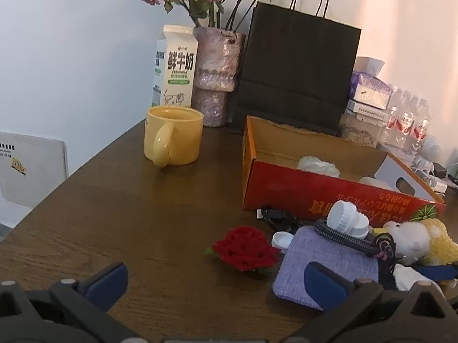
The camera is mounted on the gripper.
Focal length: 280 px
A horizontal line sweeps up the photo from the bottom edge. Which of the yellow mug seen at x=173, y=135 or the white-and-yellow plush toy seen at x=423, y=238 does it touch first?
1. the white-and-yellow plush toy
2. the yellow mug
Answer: 1.
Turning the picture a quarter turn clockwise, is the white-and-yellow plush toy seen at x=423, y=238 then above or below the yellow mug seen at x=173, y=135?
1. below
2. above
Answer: 1.
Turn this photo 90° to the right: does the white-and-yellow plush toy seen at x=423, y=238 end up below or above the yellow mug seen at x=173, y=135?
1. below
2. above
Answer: 1.
